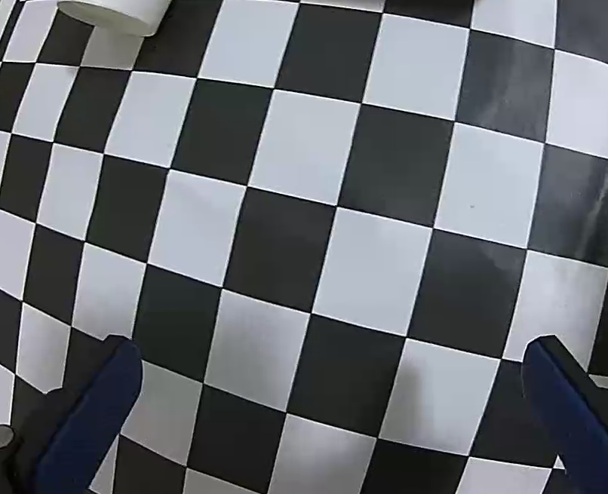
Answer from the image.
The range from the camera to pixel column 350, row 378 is 6.8 inches.
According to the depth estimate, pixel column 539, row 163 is 6.3 inches from the camera.
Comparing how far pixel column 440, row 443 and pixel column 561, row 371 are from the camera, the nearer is pixel column 561, row 371.
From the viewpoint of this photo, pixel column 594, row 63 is 6.1 inches away.
